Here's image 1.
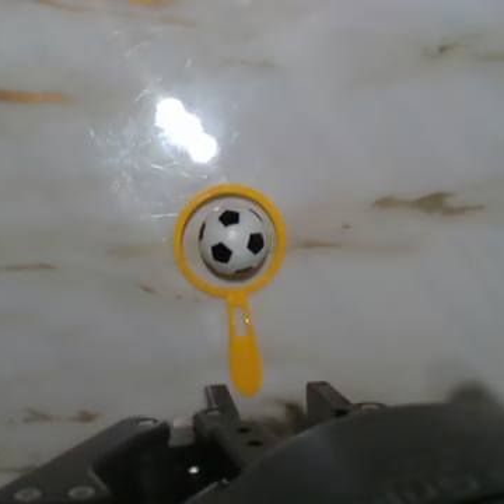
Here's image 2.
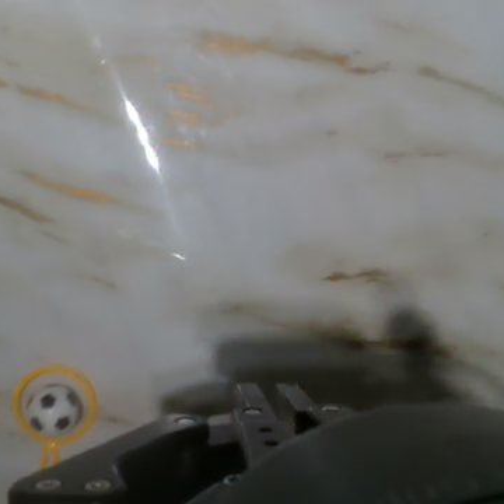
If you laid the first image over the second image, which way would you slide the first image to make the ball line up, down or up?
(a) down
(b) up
a
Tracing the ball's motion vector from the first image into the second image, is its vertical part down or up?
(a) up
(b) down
b
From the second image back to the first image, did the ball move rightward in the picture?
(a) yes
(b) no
a
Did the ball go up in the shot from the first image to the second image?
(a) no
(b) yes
a
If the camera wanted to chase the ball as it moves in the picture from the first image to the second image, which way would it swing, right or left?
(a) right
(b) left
b
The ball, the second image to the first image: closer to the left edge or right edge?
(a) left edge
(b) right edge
b
